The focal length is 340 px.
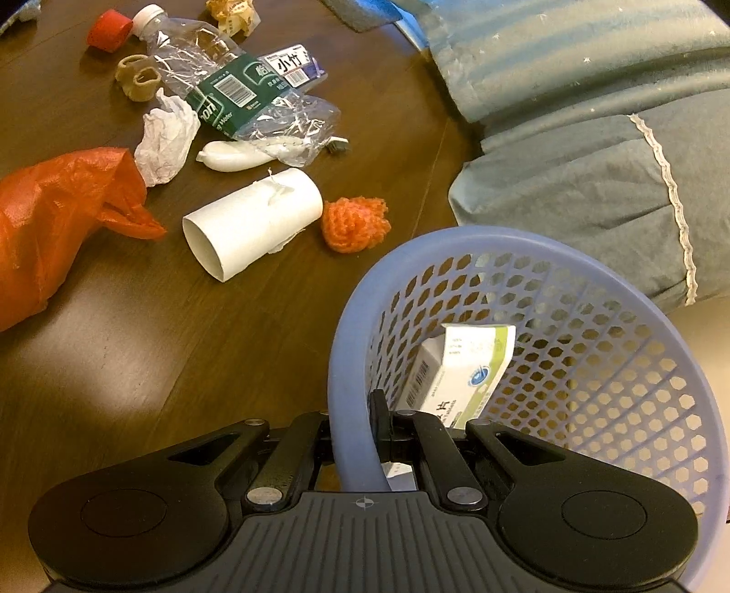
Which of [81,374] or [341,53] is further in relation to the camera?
[341,53]

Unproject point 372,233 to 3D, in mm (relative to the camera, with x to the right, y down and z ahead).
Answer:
(6, -56, 260)

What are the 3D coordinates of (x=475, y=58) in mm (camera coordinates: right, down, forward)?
(217, -486, 504)

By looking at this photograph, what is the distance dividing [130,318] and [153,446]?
73 mm

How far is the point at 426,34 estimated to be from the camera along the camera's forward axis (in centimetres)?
56.0

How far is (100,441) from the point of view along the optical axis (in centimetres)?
12.6

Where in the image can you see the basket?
(593,292)

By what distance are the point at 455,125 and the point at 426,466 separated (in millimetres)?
638

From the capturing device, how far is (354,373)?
0.091 meters

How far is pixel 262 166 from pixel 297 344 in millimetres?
139

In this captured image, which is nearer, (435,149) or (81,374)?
(81,374)

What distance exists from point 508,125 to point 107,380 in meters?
0.712

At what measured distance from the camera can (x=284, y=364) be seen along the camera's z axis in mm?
221

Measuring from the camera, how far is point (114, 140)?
0.155 metres

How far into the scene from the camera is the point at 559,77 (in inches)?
16.99

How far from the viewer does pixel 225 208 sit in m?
0.181

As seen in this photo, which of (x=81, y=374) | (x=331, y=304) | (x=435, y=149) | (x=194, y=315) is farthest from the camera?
(x=435, y=149)

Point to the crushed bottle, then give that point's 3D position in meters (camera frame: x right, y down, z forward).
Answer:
(227, 87), at (-0.097, -0.154, 0.186)

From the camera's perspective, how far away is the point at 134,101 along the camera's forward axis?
0.164 metres
